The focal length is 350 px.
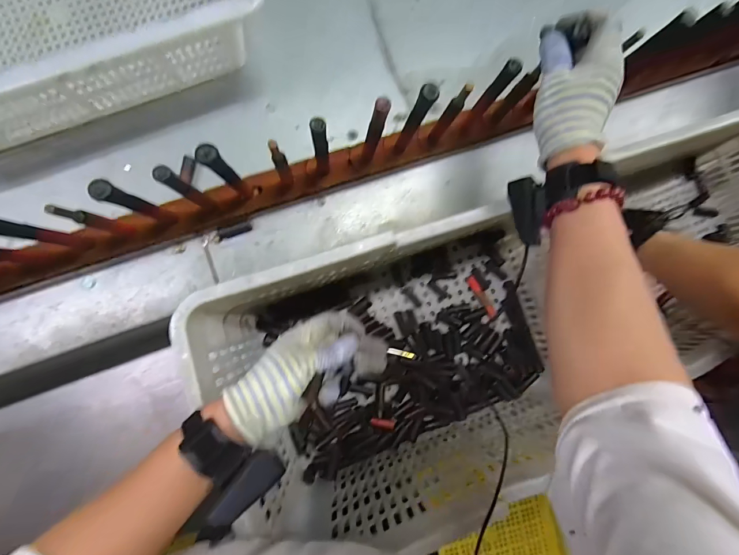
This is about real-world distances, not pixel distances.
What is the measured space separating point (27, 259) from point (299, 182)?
345 millimetres

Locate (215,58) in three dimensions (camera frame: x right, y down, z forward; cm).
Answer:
(-20.4, -28.9, 46.5)

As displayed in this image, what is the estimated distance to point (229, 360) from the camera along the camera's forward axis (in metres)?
0.477

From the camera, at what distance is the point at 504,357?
0.676 metres

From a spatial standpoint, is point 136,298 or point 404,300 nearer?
point 136,298

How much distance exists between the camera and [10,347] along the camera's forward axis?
0.445 metres

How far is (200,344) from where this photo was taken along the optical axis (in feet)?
1.301

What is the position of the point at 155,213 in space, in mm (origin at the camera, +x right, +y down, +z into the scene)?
(-273, -82, 449)

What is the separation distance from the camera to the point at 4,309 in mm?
446

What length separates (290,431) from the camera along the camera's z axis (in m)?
0.605

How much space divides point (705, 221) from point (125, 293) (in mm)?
1047

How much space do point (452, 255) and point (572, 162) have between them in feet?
1.256

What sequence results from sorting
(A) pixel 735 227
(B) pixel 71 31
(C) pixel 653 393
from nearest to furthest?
(C) pixel 653 393, (B) pixel 71 31, (A) pixel 735 227

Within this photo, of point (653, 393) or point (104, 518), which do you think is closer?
point (653, 393)

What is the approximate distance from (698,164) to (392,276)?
2.216 ft

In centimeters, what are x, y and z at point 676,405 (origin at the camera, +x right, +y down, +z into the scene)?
(19.0, 7.9, 21.8)

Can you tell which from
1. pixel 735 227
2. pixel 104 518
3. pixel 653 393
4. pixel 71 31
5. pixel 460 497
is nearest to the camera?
pixel 653 393

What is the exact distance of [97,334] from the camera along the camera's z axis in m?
0.464

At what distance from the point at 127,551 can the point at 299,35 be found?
24.60 inches

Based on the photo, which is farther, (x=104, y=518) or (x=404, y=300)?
(x=404, y=300)

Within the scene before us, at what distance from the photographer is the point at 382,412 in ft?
2.102

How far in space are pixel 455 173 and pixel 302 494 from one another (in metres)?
0.553

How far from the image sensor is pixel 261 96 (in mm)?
522
